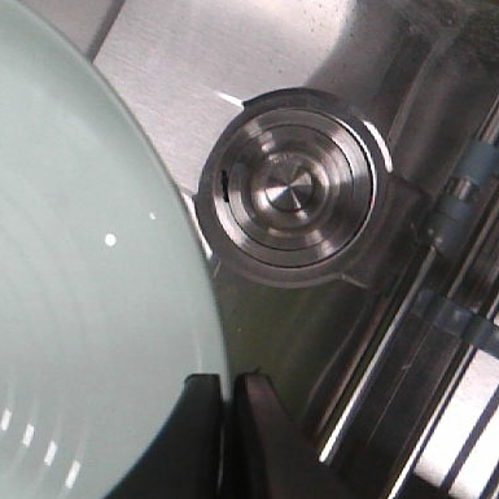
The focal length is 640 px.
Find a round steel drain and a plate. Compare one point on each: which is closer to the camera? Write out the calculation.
Round steel drain: at (287, 196), depth ~ 42.3 cm
Plate: at (16, 310), depth ~ 16.0 cm
Comparison: 16.0 < 42.3
Answer: plate
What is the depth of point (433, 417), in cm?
36.8
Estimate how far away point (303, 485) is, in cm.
7.9
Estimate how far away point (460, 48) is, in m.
0.403
